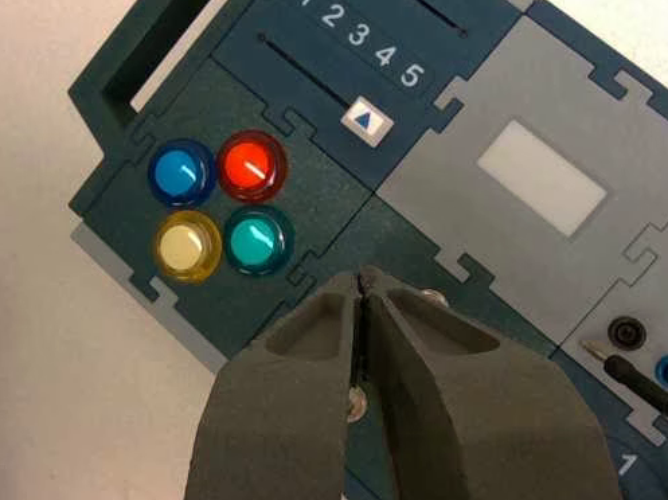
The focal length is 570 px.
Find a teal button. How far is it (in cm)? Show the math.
Location: (256, 241)
Edge pixels: (225, 244), (293, 237)
Size in pixels = √((293 - 225)² + (244 - 237)²) = 68 px
True size ≈ 3.0 cm
Distance from the camera = focal length · true size / size in pixels = 570 · 3.0 / 68 = 25.1 cm
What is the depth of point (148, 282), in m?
0.269
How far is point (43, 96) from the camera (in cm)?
38.1
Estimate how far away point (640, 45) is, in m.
0.316
